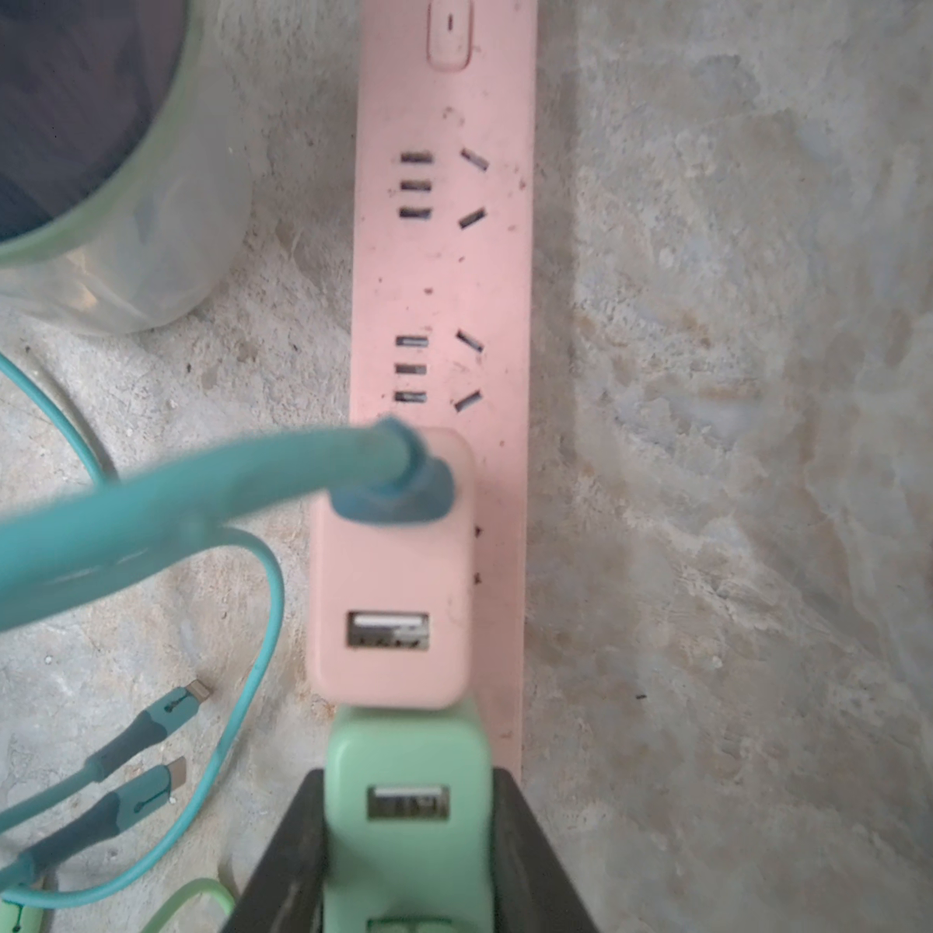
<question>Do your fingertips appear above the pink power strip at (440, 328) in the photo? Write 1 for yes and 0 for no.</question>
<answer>0</answer>
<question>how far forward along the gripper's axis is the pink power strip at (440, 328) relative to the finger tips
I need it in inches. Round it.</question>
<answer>roughly 3 in</answer>
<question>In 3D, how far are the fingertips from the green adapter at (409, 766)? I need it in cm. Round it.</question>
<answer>roughly 2 cm</answer>
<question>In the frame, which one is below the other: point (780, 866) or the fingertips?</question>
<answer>point (780, 866)</answer>
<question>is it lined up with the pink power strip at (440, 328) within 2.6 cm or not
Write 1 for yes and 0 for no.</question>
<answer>0</answer>
